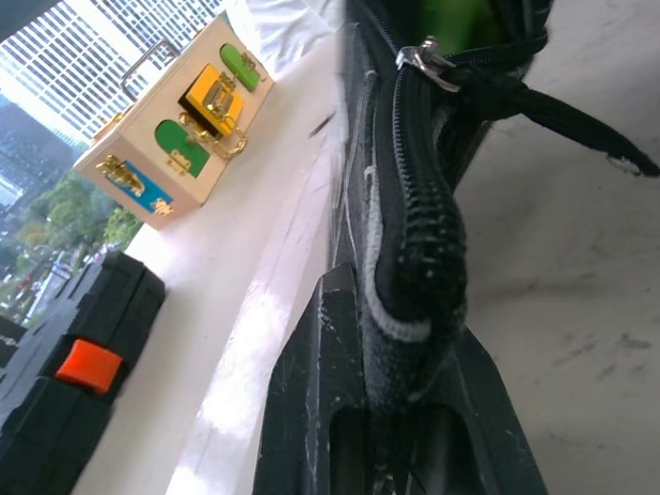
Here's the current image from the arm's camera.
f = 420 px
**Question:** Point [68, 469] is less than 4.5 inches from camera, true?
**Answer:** No

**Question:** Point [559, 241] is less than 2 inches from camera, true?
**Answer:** No

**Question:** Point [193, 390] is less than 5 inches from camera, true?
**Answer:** No

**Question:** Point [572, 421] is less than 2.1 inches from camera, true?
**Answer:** No

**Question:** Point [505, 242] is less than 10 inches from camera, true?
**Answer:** Yes

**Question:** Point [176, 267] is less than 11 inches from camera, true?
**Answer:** No

